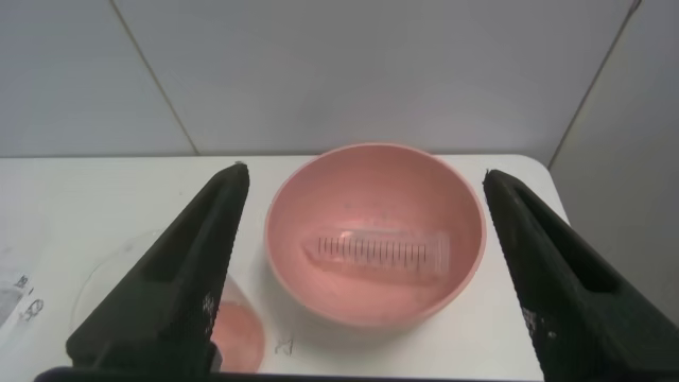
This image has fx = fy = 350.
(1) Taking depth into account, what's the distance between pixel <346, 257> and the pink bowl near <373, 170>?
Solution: Roughly 7.8 centimetres
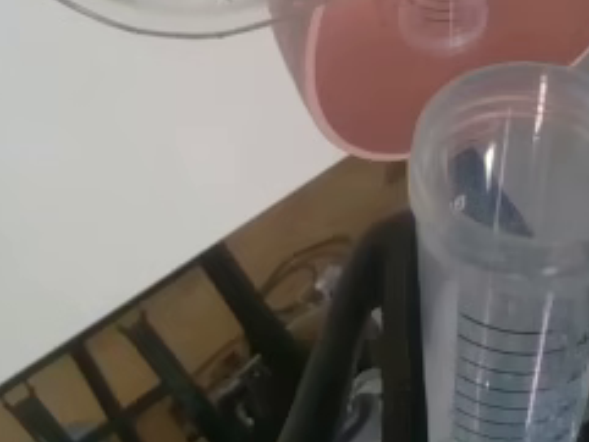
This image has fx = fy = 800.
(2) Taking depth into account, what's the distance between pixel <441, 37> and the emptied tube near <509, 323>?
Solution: Roughly 19.7 centimetres
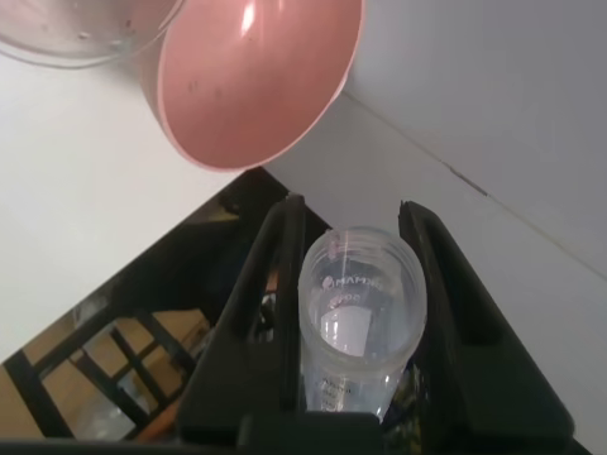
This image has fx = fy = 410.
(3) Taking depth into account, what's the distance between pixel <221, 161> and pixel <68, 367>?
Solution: Roughly 70.9 centimetres
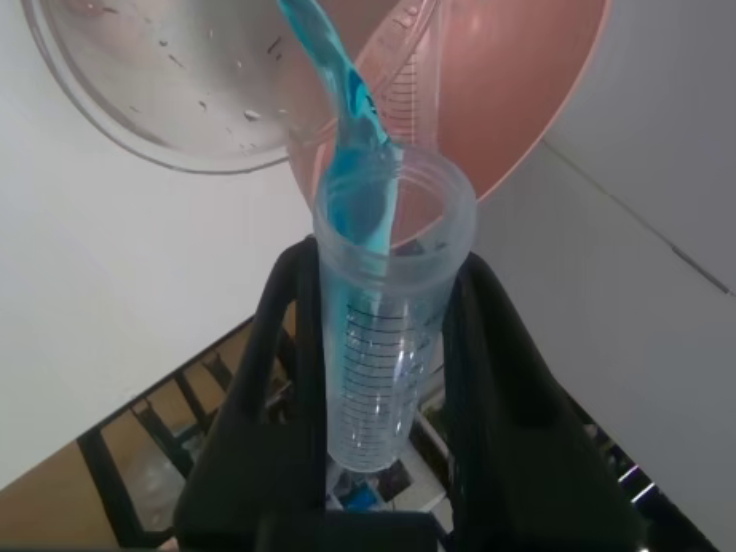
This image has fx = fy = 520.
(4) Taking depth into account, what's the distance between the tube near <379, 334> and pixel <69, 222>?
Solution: Roughly 17.7 centimetres
